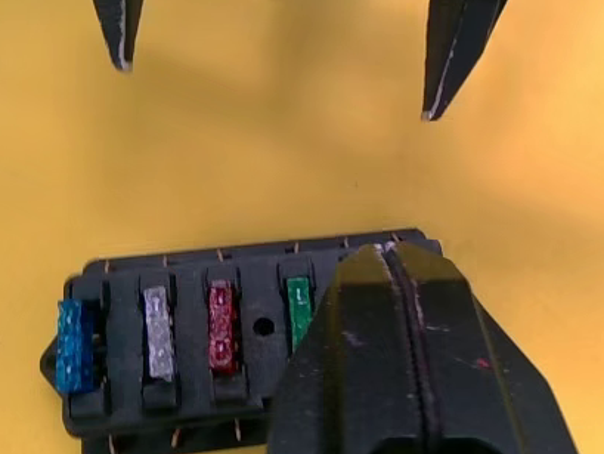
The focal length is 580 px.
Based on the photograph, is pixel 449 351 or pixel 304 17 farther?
pixel 304 17

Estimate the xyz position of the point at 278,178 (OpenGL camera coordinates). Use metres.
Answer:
(-0.007, 0.014, -0.167)

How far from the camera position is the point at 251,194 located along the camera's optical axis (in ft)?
0.543

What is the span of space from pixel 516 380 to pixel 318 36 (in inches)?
5.65

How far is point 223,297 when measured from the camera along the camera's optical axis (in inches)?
5.43

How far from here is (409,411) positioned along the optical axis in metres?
0.058

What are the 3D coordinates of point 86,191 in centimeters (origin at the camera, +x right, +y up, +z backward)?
(-6.0, 1.0, -16.4)

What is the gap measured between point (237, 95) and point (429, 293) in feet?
0.386

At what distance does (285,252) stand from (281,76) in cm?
5.9

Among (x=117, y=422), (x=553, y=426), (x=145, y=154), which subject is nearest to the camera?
(x=553, y=426)

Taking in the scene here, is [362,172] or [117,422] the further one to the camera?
[362,172]

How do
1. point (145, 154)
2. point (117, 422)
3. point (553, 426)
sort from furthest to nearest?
point (145, 154) > point (117, 422) > point (553, 426)

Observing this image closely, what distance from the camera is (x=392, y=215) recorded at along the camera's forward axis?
164 mm

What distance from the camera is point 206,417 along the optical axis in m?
0.133

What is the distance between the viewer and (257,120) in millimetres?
173

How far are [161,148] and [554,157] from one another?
117 mm

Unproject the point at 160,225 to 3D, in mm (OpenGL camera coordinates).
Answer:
(-39, 0, -162)

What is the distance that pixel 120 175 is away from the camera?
0.166 meters

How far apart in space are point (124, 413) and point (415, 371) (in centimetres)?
8.8

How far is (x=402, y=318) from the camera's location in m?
0.070

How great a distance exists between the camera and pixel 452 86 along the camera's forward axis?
130mm

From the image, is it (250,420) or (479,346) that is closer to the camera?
(479,346)
